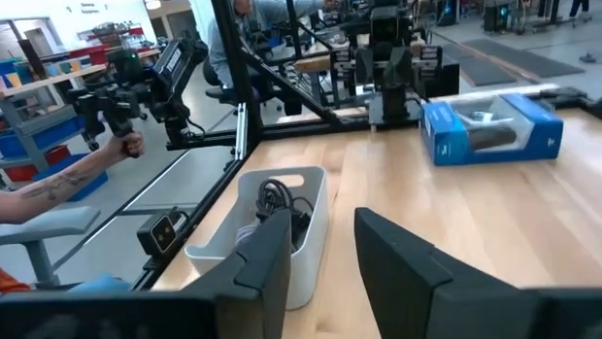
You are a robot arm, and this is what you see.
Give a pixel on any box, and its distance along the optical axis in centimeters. x=491, y=131, 51.7 cm
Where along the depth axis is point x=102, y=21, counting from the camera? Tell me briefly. Around 404.8 cm.
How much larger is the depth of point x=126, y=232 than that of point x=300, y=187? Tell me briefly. 181.7 cm more distance.
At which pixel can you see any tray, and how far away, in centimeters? x=307, y=242, 32.4 cm
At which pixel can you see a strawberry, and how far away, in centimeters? I don't see any strawberry in this image.
